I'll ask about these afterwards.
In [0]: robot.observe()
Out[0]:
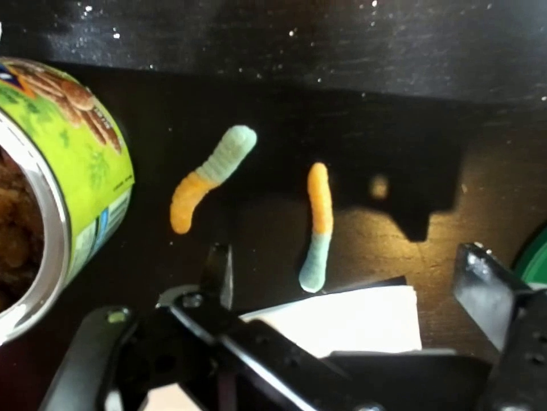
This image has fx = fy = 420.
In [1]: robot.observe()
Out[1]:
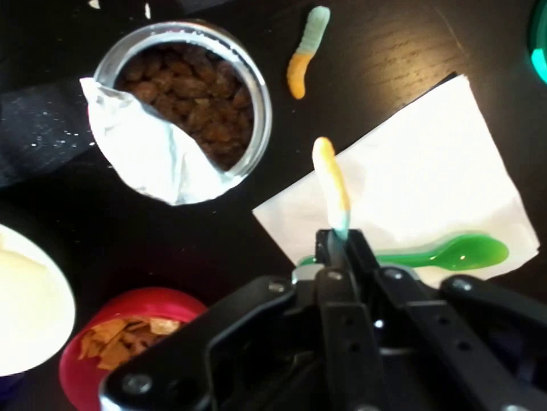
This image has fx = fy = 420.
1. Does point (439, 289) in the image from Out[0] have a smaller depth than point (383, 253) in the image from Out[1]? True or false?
true
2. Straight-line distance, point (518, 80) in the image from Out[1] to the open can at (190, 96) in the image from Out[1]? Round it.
0.21 metres
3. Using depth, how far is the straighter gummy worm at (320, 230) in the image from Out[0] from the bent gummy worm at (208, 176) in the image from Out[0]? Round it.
0.05 metres
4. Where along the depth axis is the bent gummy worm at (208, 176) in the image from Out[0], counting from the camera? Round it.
0.17 metres
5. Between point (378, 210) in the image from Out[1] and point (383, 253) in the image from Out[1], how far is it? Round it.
0.04 metres
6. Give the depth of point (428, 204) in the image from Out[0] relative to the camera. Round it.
0.18 metres
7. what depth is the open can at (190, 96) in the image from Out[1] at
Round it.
0.23 metres
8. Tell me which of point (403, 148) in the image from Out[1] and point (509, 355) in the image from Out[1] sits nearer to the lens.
point (509, 355) in the image from Out[1]
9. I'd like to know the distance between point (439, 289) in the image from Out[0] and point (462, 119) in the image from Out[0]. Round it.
0.08 metres
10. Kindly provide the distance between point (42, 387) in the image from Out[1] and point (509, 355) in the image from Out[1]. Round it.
0.37 metres
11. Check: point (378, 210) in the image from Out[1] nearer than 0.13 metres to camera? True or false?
false
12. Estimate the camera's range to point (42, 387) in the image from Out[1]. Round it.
0.35 metres
